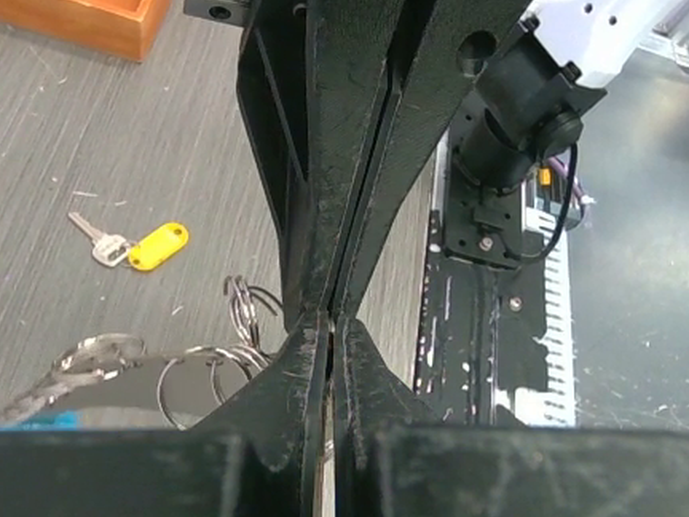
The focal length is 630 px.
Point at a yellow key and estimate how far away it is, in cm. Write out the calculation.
Pixel: (163, 243)
Endpoints: (133, 264), (184, 228)
Apparent size = √((184 − 133)² + (264 − 228)²) = 62 px
Real size ≈ 4.5 cm
Depth = focal length × real size ÷ apparent size = 630 × 4.5 ÷ 62 = 45.7 cm
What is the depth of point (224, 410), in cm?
8.6
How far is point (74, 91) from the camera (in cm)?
50.1
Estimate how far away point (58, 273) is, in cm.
42.7
